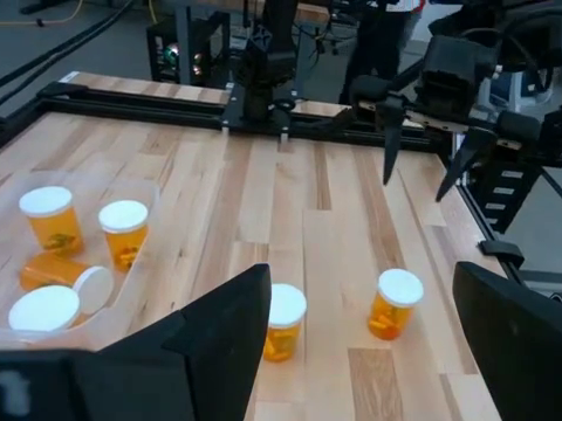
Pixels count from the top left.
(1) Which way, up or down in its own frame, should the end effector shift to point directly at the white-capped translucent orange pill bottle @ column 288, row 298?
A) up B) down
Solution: B
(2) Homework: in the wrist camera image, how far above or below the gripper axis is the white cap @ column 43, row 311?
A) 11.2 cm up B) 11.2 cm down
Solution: B
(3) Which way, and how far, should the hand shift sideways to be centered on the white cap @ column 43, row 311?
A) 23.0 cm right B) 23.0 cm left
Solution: B
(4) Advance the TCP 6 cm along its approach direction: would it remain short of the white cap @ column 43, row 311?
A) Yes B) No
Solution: A
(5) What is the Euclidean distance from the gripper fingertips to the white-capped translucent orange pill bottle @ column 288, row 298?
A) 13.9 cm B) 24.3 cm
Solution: B
